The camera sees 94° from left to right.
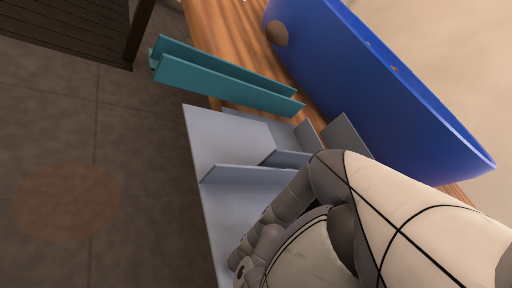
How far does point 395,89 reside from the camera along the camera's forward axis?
0.380 m

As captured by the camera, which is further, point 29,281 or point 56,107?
point 56,107

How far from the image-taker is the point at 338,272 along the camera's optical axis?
0.075 metres

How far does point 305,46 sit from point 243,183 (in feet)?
1.071

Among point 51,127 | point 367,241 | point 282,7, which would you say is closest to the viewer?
point 367,241

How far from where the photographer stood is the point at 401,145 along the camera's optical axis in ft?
1.408

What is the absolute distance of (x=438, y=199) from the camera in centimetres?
6.5

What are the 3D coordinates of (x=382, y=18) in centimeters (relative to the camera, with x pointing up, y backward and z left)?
(110.7, -210.6, -111.5)

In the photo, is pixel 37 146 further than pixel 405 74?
No

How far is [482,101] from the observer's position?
60.78 inches

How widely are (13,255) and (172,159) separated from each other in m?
0.573

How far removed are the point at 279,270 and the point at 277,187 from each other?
174mm

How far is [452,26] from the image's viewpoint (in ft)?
5.617

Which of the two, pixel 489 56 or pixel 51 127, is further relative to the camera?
pixel 489 56

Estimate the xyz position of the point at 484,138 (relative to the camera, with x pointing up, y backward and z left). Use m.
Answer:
(0.035, -1.516, -1.451)

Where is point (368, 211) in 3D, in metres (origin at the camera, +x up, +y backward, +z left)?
(-0.020, -0.072, -0.034)

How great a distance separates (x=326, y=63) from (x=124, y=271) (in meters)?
0.818

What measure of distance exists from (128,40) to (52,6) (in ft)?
1.366

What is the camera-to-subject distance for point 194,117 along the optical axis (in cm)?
24.6

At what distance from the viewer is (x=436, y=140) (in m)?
0.404

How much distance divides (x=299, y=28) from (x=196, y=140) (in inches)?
13.37

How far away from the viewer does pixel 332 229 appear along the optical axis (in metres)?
0.080

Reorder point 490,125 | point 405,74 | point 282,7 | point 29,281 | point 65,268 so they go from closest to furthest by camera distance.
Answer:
point 282,7
point 29,281
point 65,268
point 405,74
point 490,125
